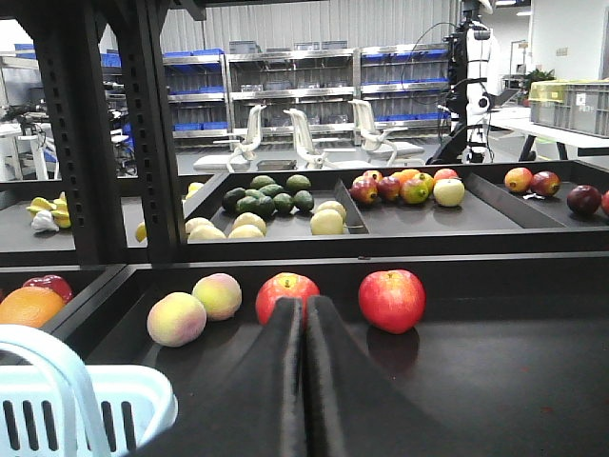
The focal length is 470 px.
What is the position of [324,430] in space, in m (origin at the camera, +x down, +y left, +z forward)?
(0.031, -0.003, 0.068)

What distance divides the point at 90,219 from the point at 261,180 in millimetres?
747

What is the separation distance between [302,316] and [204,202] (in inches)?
47.28

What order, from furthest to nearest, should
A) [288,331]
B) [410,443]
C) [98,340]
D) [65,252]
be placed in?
[65,252]
[98,340]
[288,331]
[410,443]

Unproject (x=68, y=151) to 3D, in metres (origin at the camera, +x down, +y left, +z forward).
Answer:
(-0.106, 0.397, 0.808)

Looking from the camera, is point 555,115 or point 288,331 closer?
point 288,331

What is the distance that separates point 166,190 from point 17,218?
2.886 ft

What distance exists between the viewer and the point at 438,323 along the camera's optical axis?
0.73m

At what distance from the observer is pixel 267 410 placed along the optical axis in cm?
6.9

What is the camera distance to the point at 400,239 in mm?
898

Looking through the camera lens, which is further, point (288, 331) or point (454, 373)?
point (454, 373)

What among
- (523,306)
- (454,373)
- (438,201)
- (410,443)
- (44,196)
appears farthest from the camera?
(44,196)

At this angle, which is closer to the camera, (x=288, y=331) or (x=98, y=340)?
(x=288, y=331)

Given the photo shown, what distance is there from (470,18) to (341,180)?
1.37 metres

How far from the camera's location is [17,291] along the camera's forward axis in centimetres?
70.6

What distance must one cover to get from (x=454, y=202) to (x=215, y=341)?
85.9 cm

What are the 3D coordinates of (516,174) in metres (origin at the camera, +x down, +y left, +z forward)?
(-0.118, -0.641, 1.415)

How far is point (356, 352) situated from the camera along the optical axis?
0.09 m

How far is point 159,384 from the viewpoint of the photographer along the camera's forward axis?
1.183 ft

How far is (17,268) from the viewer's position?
0.86m

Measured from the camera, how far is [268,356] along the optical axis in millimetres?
86

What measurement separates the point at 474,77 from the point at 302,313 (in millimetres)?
2341

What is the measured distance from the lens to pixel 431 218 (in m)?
1.25
